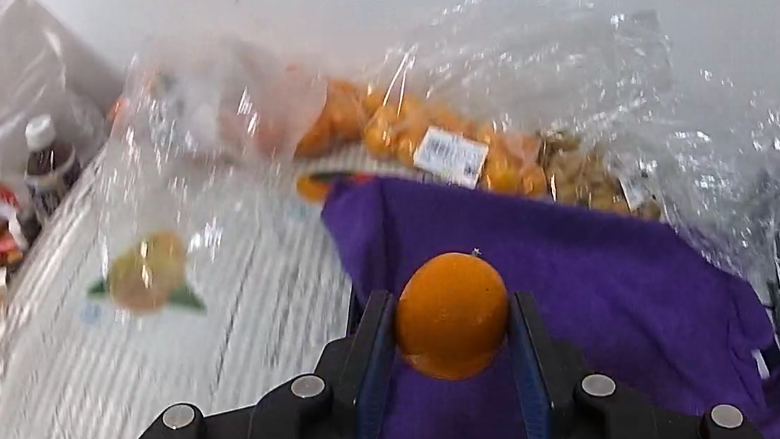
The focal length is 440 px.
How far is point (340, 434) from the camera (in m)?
0.070
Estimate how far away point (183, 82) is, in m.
0.273
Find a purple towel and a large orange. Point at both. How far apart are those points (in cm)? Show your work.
Purple towel: pixel (652, 316), depth ≈ 30.7 cm
Large orange: pixel (451, 313), depth ≈ 10.8 cm
Difference in the image plane ≈ 17.1 cm
Depth difference = 30.7 - 10.8 = 19.9 cm
Distance = sqrt(difference in the image plane^2 + depth difference^2) = sqrt(17.1^2 + 19.9^2) = 26.2 cm
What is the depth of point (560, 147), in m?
0.404
